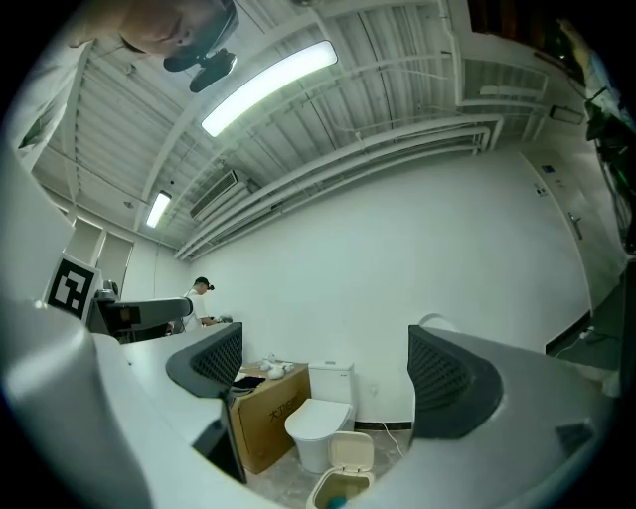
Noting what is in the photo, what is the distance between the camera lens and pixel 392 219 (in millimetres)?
1384

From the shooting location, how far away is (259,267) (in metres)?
1.974

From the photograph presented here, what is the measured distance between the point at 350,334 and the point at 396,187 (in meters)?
1.568

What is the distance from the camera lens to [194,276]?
2984 millimetres

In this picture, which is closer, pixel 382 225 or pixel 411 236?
pixel 411 236

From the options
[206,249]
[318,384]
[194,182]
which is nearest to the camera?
[318,384]

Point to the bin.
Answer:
(343, 485)

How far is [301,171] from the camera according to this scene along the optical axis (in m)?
1.488

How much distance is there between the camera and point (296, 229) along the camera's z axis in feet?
6.251

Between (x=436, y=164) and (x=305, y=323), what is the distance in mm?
2292

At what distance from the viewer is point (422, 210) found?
126.2cm

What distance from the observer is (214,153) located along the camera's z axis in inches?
55.67

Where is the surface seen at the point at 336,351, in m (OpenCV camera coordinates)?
(0.160, 0.877, 1.196)

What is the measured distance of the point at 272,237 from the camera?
2063mm

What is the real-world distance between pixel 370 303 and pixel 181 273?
434.1cm

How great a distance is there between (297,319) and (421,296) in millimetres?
1181

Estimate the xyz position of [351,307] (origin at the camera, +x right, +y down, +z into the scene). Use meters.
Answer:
(0.294, 0.488, 1.282)

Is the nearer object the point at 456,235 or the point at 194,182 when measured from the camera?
the point at 456,235
